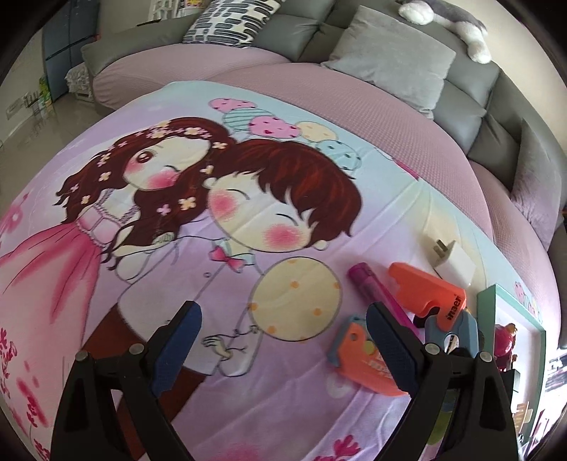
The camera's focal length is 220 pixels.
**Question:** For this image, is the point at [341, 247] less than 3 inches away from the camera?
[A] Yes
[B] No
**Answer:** [B] No

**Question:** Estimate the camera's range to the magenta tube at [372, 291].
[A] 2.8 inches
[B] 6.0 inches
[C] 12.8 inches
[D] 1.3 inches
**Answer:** [B] 6.0 inches

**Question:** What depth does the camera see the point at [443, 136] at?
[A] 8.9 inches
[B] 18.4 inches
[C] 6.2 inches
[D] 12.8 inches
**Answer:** [B] 18.4 inches

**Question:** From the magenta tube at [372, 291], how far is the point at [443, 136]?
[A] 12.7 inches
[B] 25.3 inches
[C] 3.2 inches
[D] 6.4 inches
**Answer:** [B] 25.3 inches

